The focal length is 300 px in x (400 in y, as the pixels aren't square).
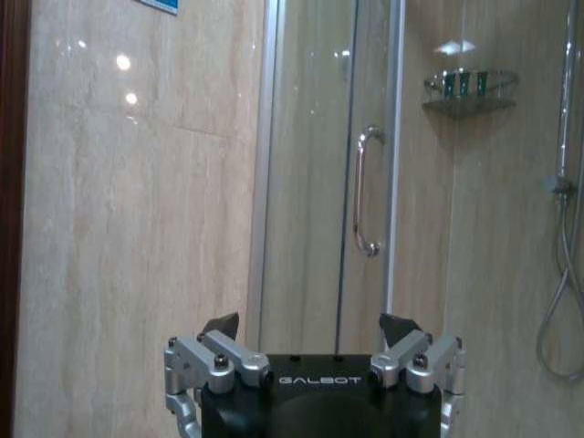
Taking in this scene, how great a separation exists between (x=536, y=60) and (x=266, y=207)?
977 millimetres

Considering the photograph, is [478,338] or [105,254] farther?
[478,338]

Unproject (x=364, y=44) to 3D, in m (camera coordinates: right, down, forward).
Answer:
(0.118, -0.228, 0.502)

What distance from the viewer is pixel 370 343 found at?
48.9 cm

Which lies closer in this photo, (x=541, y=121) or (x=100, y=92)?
(x=100, y=92)

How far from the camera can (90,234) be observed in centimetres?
68.0

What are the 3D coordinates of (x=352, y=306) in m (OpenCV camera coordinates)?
(0.099, 0.106, 0.510)

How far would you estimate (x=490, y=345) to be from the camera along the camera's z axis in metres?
1.094

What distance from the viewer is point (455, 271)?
122.5cm

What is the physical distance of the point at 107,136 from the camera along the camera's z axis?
689mm

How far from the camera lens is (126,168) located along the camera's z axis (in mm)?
706

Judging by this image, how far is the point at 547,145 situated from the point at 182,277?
1.162 m

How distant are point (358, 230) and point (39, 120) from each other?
2.274 feet

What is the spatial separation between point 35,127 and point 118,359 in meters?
0.430

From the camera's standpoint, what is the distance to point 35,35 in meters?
0.631

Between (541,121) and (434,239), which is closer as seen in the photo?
(541,121)

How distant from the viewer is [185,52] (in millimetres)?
756

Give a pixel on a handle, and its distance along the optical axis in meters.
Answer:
[359,199], 0.485 meters
